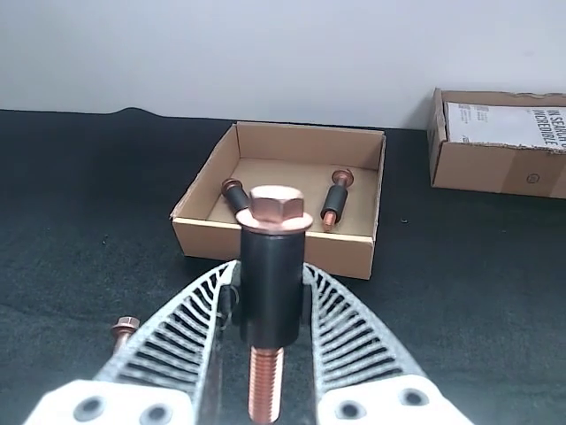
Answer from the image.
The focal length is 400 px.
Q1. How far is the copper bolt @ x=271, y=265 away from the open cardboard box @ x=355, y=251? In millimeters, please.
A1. Approximately 237 mm.

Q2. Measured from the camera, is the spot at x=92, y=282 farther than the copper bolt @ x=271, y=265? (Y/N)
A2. Y.

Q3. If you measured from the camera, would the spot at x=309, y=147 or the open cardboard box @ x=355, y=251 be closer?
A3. The open cardboard box @ x=355, y=251.

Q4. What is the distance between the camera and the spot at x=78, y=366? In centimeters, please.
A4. Approximately 31.4 cm.

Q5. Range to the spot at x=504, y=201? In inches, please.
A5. Approximately 16.4 in.

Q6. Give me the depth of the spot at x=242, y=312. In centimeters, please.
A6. Approximately 12.2 cm.

